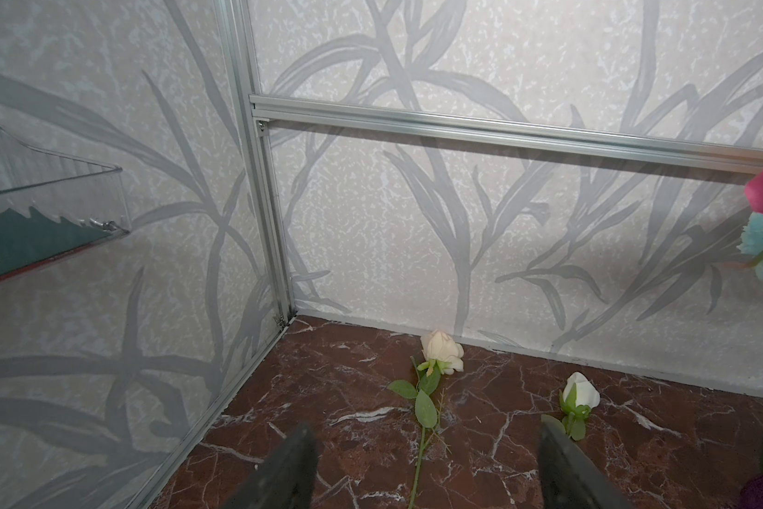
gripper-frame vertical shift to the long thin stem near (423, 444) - down 13.4 inches
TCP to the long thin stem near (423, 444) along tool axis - 9.3 inches
